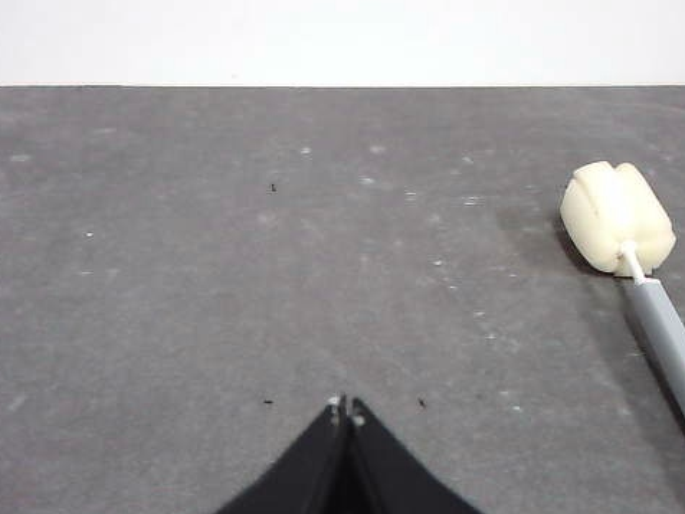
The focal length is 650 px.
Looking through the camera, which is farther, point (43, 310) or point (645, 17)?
point (645, 17)

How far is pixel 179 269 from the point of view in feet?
1.307

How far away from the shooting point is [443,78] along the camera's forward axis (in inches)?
28.63

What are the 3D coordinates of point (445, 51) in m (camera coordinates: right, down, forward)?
(0.110, -0.220, 0.713)

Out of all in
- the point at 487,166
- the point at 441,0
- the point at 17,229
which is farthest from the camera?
the point at 441,0

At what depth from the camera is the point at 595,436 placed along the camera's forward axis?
0.286 metres

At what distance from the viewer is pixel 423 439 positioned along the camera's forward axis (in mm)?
281

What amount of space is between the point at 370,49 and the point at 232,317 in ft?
1.447

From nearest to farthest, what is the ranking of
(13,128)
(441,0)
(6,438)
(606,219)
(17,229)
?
(6,438) → (606,219) → (17,229) → (13,128) → (441,0)

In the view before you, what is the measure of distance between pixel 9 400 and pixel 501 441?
0.222 metres

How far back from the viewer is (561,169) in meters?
0.551

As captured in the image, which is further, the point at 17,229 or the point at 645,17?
the point at 645,17

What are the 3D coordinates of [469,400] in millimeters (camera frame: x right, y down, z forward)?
(60, 68, 305)

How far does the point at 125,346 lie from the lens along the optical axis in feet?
1.091

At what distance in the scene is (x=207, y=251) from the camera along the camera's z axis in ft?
1.373

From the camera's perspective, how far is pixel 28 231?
436 mm

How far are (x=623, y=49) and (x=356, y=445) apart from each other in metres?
0.735

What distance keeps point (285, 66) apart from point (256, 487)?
0.662 m

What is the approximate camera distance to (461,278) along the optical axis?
1.312 feet

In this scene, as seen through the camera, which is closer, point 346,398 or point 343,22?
point 346,398

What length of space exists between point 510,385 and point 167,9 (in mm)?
540

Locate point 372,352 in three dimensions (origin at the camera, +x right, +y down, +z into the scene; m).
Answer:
(0.015, 0.049, 0.334)

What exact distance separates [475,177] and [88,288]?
0.308 metres
